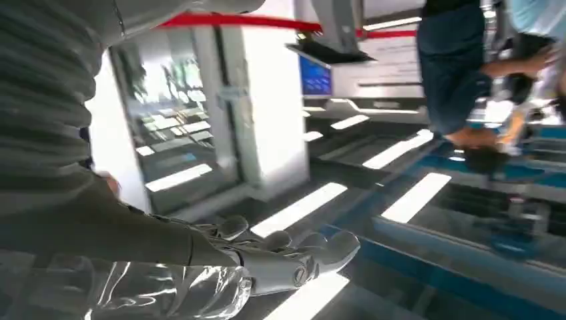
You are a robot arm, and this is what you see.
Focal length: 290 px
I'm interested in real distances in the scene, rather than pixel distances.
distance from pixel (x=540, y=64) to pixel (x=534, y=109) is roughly 0.9 ft
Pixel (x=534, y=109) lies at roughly 5.4 ft from the camera.
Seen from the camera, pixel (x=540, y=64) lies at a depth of 4.9 ft.
